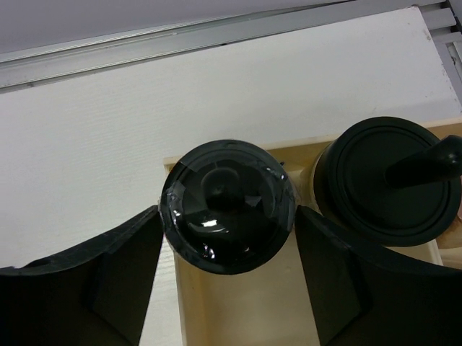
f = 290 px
What is the distance between the camera and the pale wooden tray seen at (182,295), in mm? Just the number. 158
left or right to line up w/ the pale wooden tray seen at (182,295)? left
